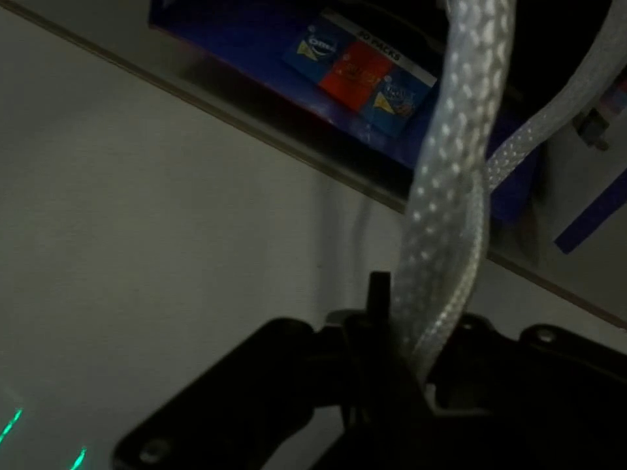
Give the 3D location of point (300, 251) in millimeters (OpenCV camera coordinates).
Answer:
(-7, 9, 244)

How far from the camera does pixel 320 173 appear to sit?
0.287 meters

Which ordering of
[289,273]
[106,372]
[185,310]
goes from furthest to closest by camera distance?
[289,273] > [185,310] > [106,372]

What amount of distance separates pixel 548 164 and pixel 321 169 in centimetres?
13.6

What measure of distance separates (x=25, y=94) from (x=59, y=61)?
0.114ft

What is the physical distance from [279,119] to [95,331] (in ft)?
0.568

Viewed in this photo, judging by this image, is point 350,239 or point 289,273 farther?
point 350,239

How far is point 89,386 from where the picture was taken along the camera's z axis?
17.2 cm

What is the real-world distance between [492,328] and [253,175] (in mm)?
170

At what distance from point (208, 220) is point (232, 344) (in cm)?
6.6

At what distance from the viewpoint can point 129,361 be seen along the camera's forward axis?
0.182m

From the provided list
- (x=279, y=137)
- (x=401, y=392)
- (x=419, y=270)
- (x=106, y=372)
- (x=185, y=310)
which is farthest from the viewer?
(x=279, y=137)

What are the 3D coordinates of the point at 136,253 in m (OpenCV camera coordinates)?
(-0.078, 0.008, 0.211)

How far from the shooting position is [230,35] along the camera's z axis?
27.2 cm

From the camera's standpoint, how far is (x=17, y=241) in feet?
0.641

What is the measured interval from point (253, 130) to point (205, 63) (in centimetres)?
6.3

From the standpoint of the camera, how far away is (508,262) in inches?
11.59

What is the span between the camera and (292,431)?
12.0 centimetres

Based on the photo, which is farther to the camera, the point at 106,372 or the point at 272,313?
the point at 272,313

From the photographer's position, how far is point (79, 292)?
19.1 centimetres

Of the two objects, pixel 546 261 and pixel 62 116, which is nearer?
pixel 62 116

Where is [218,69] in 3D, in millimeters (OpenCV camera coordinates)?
(-62, -108, 313)

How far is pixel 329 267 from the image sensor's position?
0.244m
